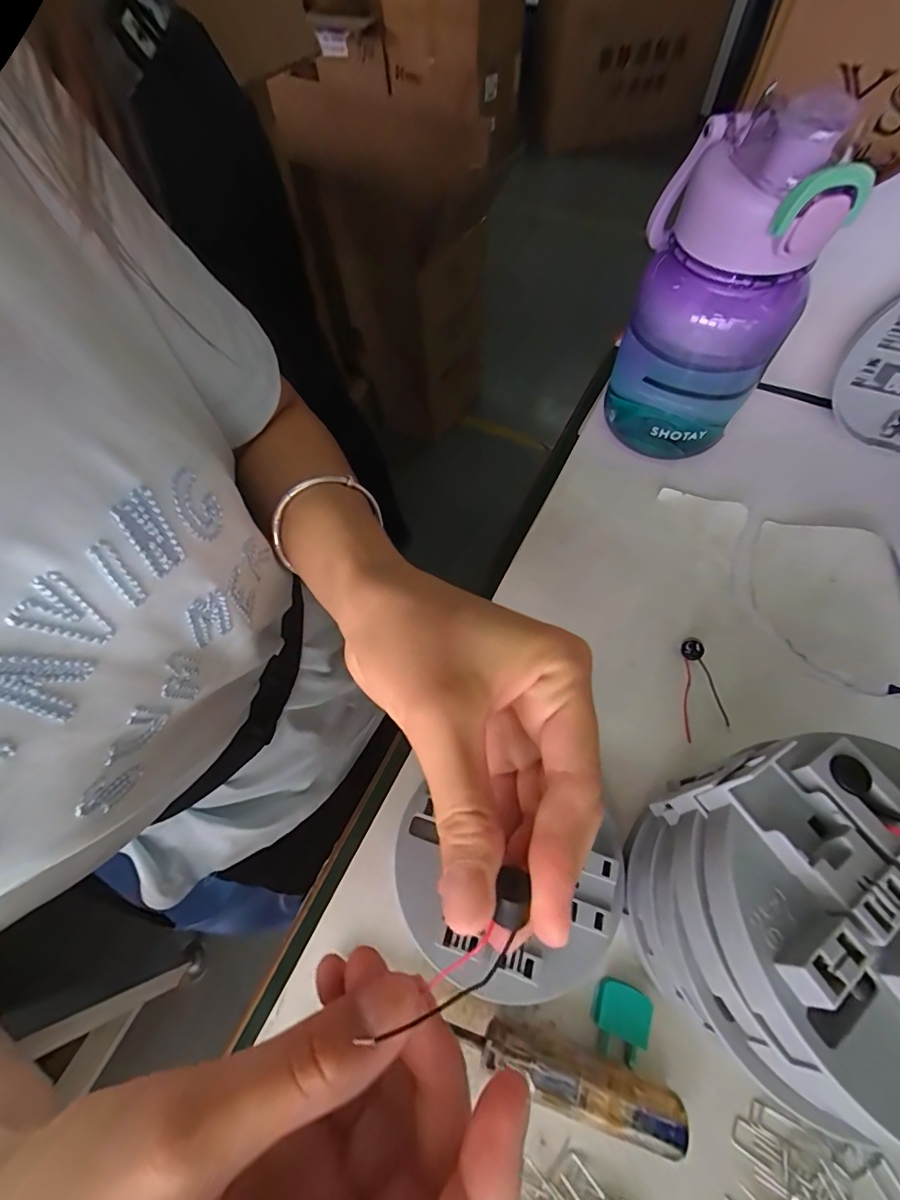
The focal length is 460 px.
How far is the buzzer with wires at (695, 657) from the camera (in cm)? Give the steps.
Endpoints: (695, 638), (726, 728)
True size ≈ 5.2 cm
Size in pixels = √((726 − 695)² + (728 − 638)²) = 95 px
Distance = focal length × true size / size in pixels = 460 × 5.2 / 95 = 25.2 cm
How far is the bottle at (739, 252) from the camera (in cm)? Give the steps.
Endpoints: (836, 89), (630, 450)
True size ≈ 24.1 cm
Size in pixels = √((836 − 630)² + (450 − 89)²) = 416 px
Distance = focal length × true size / size in pixels = 460 × 24.1 / 416 = 26.6 cm
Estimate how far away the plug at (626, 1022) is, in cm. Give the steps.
Endpoints: (626, 982), (626, 1065)
True size ≈ 3.5 cm
Size in pixels = 1065 − 982 = 83 px
Distance = focal length × true size / size in pixels = 460 × 3.5 / 83 = 19.4 cm
